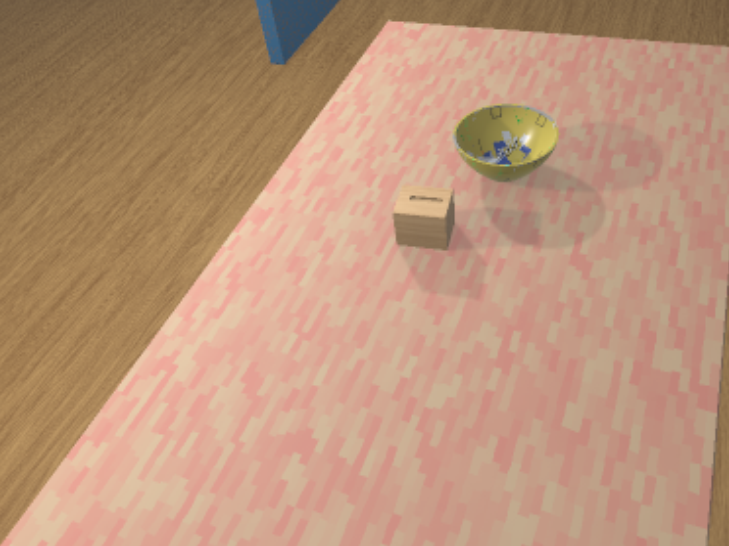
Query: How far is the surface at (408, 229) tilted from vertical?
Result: approx. 0 deg
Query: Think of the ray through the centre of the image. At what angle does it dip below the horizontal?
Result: approx. 47 deg
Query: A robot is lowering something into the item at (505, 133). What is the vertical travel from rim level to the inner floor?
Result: approx. 0.06m
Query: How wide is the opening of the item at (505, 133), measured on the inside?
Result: approx. 0.12m
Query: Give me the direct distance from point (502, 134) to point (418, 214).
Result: approx. 0.21m
